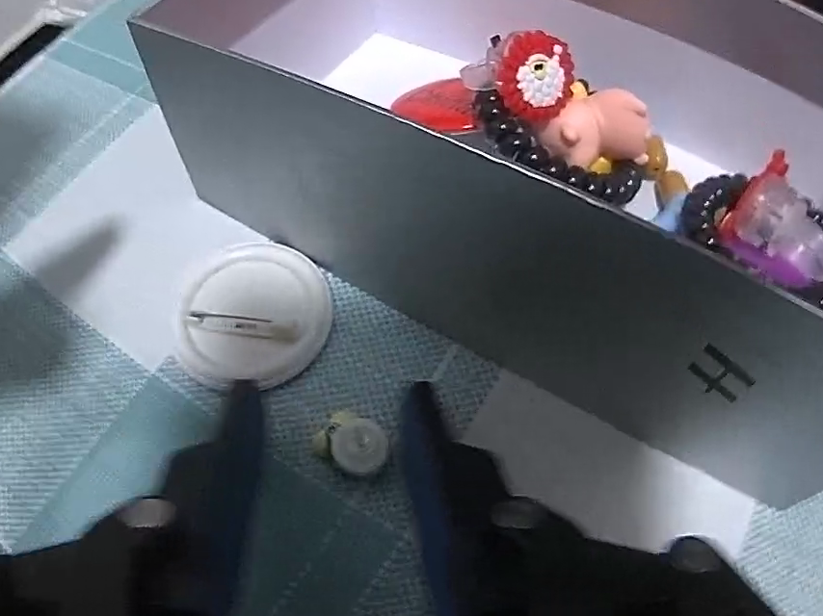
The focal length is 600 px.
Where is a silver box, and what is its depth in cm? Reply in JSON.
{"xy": [514, 242], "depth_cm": 9.6}
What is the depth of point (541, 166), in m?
0.138
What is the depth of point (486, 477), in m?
0.085
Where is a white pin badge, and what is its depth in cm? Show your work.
Pixel: (253, 314)
Edge pixels: (174, 318), (334, 312)
Size in pixels = sqrt((334 - 174)^2 + (318 - 312)^2) = 160 px
Actual size ≈ 4.1 cm
Depth = focal length * actual size / size in pixels = 600 * 4.1 / 160 = 15.4 cm
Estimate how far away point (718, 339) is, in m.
0.079
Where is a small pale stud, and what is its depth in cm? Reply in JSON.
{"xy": [355, 444], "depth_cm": 11.4}
